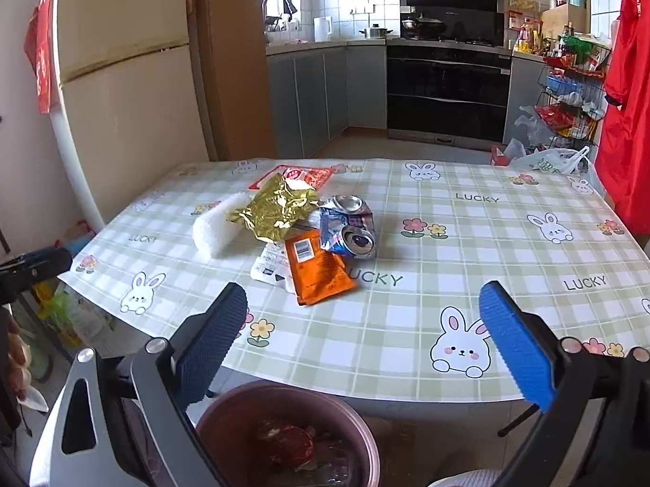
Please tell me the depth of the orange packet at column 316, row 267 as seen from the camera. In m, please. approx. 0.385 m
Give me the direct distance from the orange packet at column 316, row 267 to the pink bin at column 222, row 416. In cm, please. approx. 28.5 cm
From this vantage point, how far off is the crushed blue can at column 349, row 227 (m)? approx. 0.412 m
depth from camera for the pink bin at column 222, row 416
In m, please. approx. 0.308 m
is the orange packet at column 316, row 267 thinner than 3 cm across no
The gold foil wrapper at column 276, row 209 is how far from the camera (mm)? approx. 456 mm
